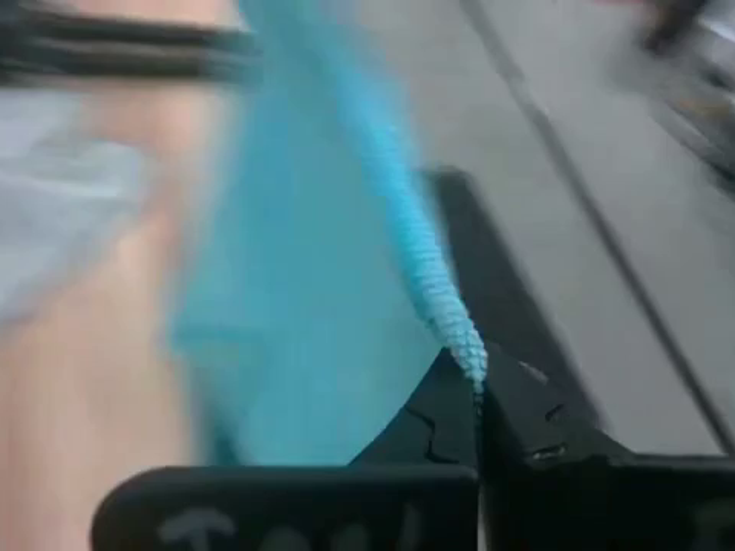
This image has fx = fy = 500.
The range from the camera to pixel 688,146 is 2.52 metres.
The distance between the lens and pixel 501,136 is 2.14 metres.
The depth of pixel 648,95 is 2.68 metres.
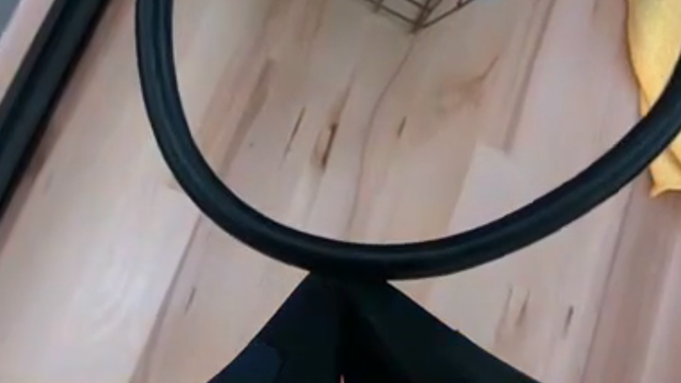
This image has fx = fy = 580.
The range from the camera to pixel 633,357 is 0.34 metres.
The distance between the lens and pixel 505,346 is 0.33 metres.
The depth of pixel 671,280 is 0.35 metres.
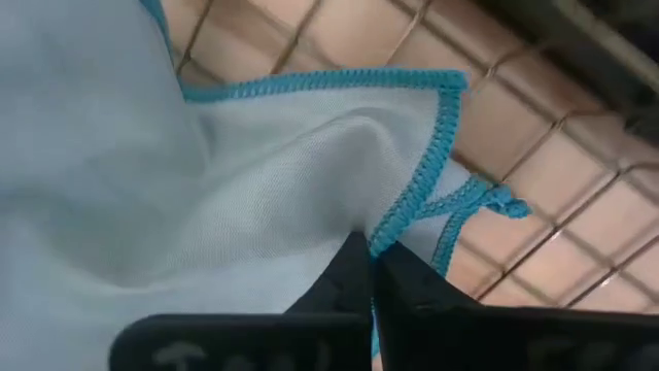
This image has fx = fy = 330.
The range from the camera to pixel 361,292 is 0.07 metres.
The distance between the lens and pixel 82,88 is 0.11 metres.
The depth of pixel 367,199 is 0.11 metres.
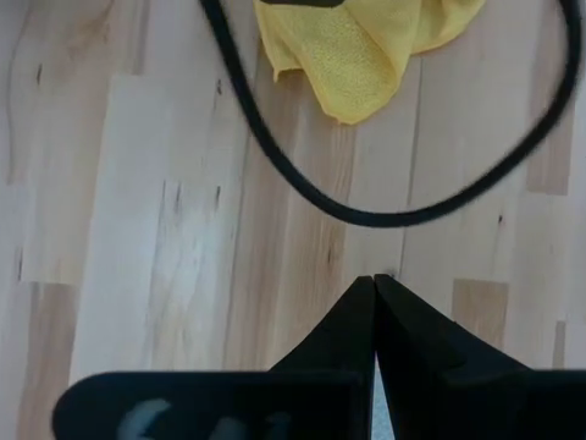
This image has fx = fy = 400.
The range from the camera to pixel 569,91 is 0.30 metres.
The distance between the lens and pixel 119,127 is 0.28 metres.
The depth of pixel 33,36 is 0.28 metres.
